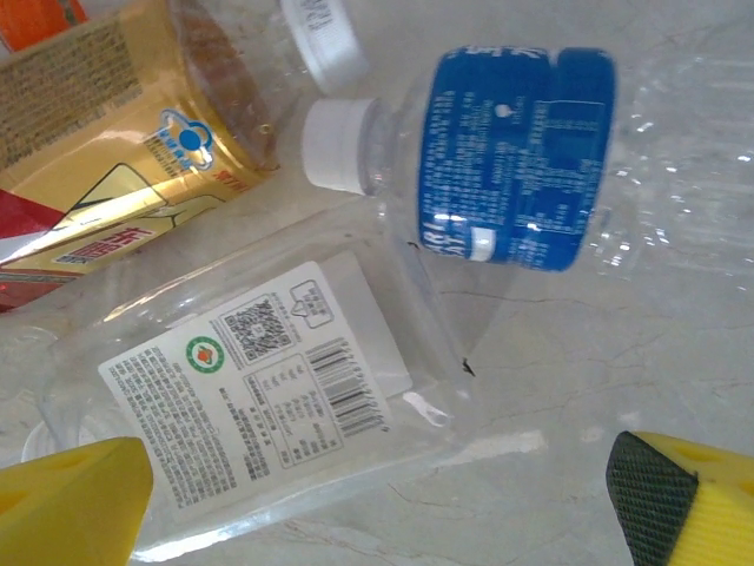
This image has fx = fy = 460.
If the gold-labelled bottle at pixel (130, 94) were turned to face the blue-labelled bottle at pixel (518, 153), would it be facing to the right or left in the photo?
right

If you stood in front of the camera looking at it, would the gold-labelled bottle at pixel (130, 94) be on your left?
no

